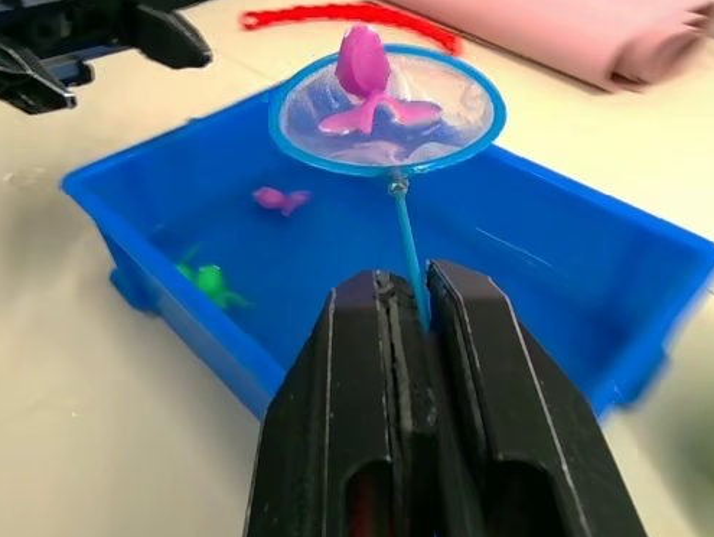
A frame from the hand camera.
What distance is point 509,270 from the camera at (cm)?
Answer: 33.1
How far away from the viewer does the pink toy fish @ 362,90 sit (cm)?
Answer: 18.7
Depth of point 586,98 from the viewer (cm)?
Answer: 54.3
